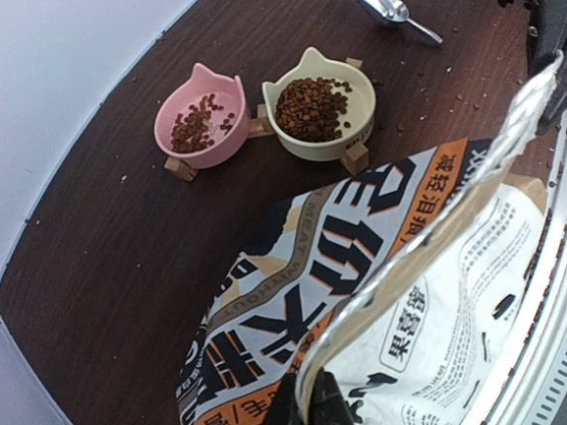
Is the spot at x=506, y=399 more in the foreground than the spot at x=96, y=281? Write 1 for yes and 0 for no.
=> 1
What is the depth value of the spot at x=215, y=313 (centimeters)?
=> 18.6
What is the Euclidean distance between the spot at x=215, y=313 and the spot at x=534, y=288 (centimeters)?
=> 33.9
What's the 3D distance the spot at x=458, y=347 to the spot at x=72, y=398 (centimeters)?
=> 50.8
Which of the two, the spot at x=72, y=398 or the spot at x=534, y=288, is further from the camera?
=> spot at x=72, y=398
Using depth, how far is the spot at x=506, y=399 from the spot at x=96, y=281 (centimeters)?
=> 54.1
